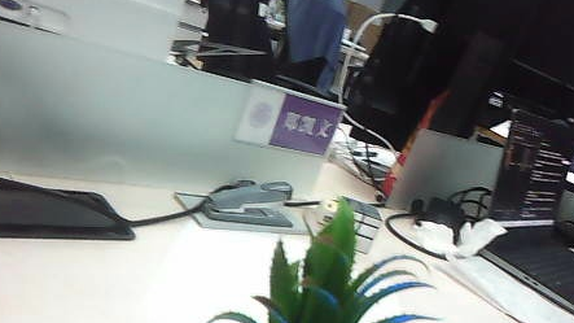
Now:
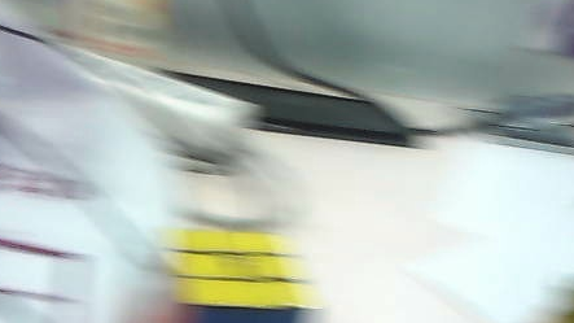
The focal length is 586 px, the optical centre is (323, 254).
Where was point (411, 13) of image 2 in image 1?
[120, 110]
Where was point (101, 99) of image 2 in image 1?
out of view
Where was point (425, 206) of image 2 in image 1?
[129, 304]
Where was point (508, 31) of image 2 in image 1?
[216, 126]
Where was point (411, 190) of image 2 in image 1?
[116, 287]
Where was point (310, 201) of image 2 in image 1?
[0, 313]
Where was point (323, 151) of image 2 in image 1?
[22, 253]
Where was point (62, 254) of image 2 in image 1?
out of view
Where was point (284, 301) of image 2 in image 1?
out of view
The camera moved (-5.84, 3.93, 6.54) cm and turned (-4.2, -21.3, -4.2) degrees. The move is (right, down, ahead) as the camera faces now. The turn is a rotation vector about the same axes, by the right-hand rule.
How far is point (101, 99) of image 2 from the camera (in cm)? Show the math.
Same point in image 1: out of view, so can't triangulate
Depth ≈ 39.3 cm
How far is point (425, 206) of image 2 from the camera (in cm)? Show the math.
Same point in image 1: (129, 304)
Lens distortion: small
With the camera's turn undone = (129, 304) rotated by (4.2, 21.3, 4.2) degrees = (352, 253)
Parallax in x = 352 - 425 = -73 px
Pixels from centre = 352 - 323 = 29 px
Depth = (focal length · move right - pixels from centre · move ahead) / parallax = (586 · (-5.84) - 29 · 6.54) / (-73) = (-3422.24 - 189.66) / (-73) = -3611.9 / (-73) = 49.5 cm
